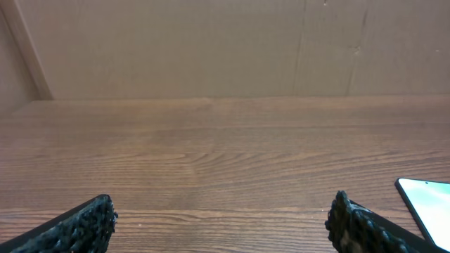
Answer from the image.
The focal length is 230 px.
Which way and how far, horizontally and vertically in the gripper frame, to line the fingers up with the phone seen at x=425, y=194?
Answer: right by 0.265 m, down by 0.140 m
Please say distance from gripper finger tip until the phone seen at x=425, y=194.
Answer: 0.340 m
